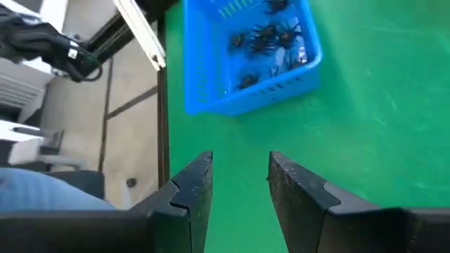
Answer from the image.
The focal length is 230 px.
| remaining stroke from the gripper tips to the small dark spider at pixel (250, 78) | 0.14 m |
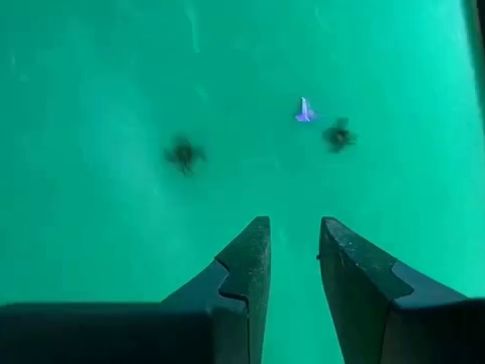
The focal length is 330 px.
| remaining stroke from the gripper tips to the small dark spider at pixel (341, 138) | 0.22 m |
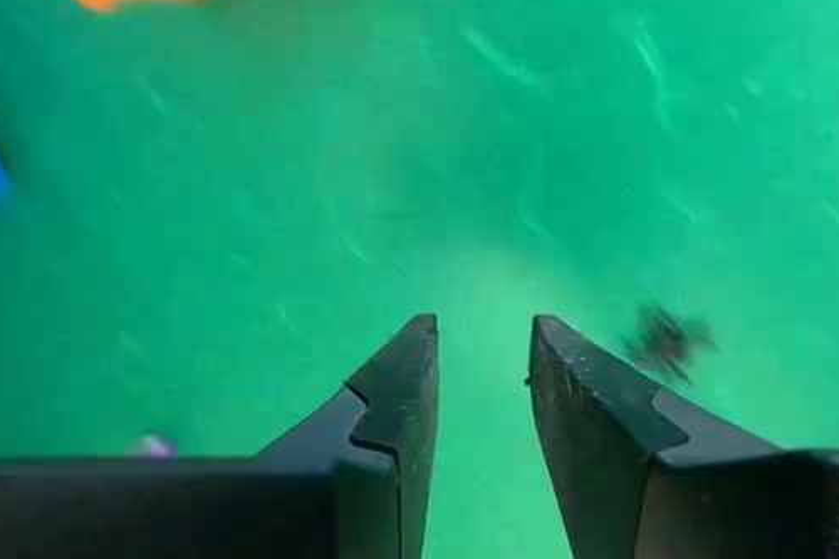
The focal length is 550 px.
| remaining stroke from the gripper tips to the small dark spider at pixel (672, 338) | 0.10 m |
